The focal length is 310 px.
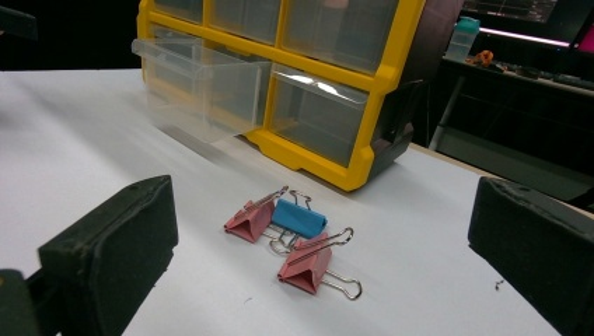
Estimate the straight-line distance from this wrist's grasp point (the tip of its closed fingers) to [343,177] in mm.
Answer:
197

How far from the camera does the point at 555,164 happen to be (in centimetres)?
152.8

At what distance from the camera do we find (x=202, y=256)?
211mm

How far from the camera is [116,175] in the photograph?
0.911 feet

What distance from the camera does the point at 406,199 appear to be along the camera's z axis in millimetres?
333

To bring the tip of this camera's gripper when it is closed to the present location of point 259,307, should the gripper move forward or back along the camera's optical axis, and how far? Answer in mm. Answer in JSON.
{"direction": "forward", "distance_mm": 72}

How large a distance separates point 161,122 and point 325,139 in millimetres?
224

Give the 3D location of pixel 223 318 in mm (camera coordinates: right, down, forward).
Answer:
(-42, 87, 174)

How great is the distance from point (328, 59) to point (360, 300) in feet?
0.70

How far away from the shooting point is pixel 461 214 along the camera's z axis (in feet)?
1.07

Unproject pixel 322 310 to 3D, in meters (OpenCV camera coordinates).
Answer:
(0.017, 0.090, 0.191)

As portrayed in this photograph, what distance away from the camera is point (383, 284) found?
0.716ft

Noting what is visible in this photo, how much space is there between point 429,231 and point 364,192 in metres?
0.07

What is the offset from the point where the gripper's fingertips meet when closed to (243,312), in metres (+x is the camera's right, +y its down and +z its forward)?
(-0.040, 0.079, 0.067)

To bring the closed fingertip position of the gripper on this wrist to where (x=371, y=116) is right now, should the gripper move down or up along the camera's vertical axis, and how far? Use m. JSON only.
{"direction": "up", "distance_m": 0.052}

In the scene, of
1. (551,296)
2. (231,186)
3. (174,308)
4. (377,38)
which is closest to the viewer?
(551,296)

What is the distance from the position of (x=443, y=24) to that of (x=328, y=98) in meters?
0.14

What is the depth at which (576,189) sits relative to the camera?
58.26 inches

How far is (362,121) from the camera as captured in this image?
11.04 inches

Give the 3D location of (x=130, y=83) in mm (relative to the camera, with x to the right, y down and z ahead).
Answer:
(-282, -144, 515)

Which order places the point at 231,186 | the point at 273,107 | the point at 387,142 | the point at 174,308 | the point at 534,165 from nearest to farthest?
the point at 174,308
the point at 231,186
the point at 387,142
the point at 273,107
the point at 534,165

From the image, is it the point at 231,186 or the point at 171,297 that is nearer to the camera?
the point at 171,297

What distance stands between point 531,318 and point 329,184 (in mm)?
198

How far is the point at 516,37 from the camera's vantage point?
67.39 inches

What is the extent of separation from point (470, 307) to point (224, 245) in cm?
18.1

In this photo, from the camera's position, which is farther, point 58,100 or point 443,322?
point 58,100

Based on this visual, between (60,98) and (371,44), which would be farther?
(60,98)
